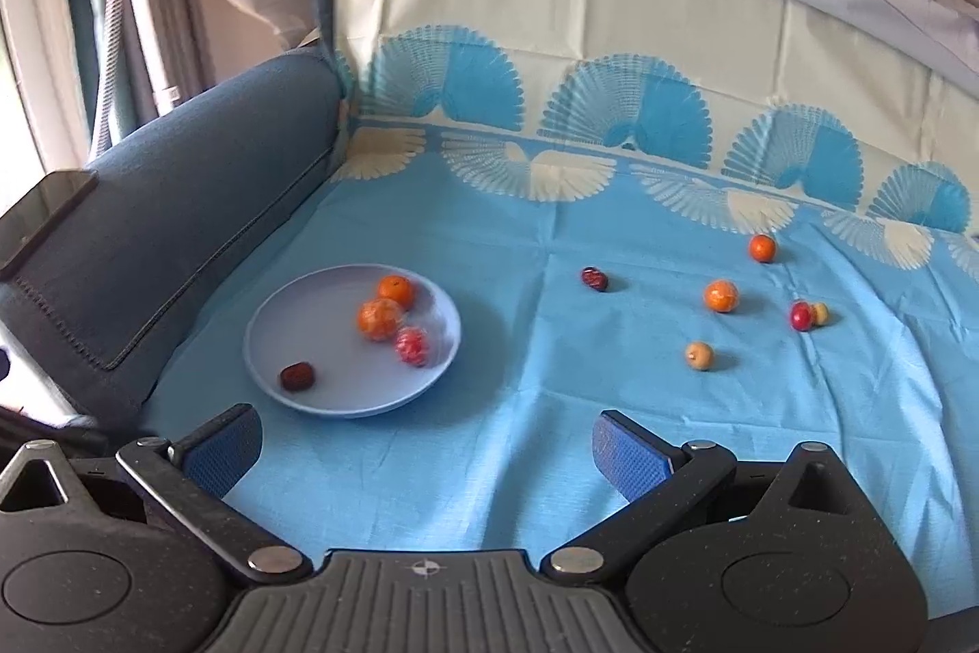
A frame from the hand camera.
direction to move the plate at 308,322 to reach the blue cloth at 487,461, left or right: right
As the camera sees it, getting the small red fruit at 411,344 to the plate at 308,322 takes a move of 10cm left, 2cm up and 5cm forward.
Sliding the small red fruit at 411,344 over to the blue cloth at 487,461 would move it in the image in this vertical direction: down.
